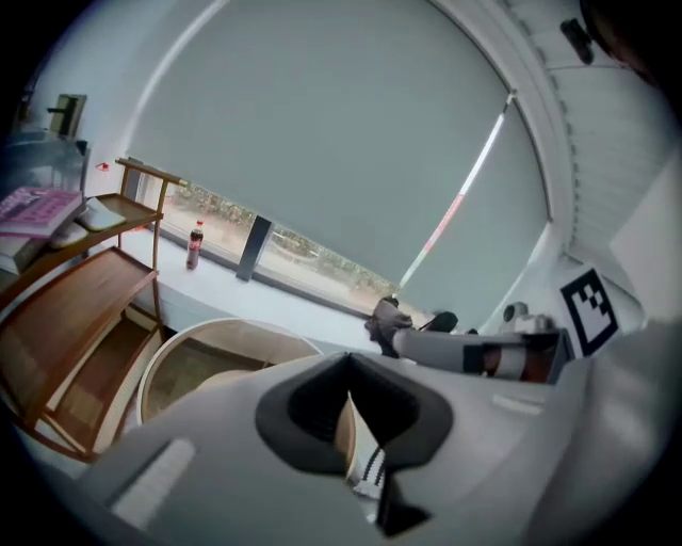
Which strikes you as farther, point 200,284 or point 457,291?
point 457,291

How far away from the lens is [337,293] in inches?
43.44

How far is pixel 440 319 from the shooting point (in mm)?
1105

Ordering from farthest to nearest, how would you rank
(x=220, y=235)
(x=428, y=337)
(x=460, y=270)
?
(x=460, y=270) → (x=220, y=235) → (x=428, y=337)

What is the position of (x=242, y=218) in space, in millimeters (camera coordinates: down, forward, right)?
(-301, 769, -570)

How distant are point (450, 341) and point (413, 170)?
33.14 inches

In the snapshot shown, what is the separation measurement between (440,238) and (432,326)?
0.674 m

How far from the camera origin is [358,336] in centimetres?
93.4

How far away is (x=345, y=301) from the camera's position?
1114 mm

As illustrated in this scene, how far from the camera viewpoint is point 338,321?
3.154 feet

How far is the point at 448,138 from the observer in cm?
62.3

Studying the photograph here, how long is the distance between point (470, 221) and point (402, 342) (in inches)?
45.74

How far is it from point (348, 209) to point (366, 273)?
49.0cm

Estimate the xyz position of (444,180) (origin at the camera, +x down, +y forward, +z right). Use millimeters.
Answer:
(-508, 733, 543)

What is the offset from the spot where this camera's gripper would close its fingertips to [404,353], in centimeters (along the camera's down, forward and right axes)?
(1.3, 0.9, 4.0)

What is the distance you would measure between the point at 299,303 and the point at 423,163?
3.302 feet

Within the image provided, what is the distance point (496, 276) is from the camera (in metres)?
1.269

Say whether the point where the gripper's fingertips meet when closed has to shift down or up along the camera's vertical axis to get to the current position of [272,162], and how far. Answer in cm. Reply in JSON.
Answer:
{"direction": "up", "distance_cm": 50.0}

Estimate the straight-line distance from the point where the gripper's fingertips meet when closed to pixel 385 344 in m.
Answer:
0.957

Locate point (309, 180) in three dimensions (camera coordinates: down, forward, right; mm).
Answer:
(-386, 610, -154)

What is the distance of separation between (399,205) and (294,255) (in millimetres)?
639

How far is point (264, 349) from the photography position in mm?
531

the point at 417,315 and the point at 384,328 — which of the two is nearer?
the point at 384,328

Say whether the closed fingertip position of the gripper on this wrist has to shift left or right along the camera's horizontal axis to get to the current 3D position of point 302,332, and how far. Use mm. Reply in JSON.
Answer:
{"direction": "left", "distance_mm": 217}

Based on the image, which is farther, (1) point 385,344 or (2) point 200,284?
(1) point 385,344

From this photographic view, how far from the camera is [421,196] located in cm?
75.0

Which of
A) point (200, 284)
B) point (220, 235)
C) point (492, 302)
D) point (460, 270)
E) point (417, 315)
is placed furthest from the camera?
point (492, 302)
